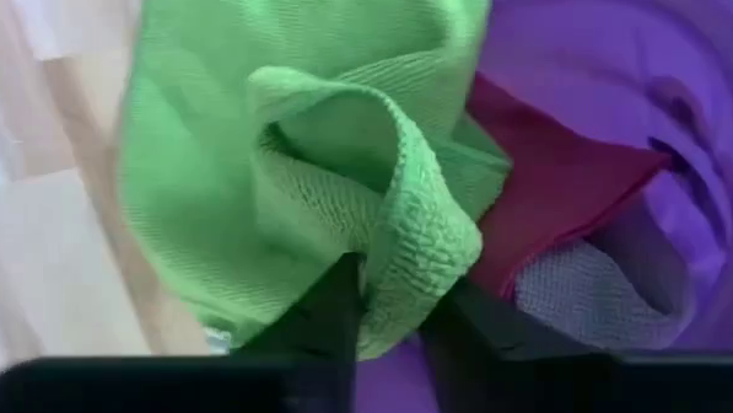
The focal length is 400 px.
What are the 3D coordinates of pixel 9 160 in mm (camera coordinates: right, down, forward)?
(-159, -20, 171)

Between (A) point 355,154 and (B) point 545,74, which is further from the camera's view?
(B) point 545,74

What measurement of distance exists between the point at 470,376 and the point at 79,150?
194mm

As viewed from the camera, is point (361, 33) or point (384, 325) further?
point (361, 33)

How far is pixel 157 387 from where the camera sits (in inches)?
1.38

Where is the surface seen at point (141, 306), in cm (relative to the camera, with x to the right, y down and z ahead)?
(-11.3, 5.0, 19.6)

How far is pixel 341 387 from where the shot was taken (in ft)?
0.228

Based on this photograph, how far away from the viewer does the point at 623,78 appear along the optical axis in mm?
171

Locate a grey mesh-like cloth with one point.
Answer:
[566,300]

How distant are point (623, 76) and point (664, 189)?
0.166 feet

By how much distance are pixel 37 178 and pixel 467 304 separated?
198 millimetres

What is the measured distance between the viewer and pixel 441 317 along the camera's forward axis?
3.18 inches

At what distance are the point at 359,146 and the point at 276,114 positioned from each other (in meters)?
0.032

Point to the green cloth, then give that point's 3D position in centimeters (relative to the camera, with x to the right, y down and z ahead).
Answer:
(273, 172), at (-3.1, -1.1, 13.3)

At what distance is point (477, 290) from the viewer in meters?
0.081

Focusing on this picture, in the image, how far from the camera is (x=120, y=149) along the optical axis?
0.179 m

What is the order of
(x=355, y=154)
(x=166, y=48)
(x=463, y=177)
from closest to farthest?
(x=355, y=154)
(x=463, y=177)
(x=166, y=48)

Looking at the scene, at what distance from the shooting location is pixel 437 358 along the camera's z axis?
0.276 feet

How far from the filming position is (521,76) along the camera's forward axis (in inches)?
7.05

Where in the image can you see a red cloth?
(554, 186)
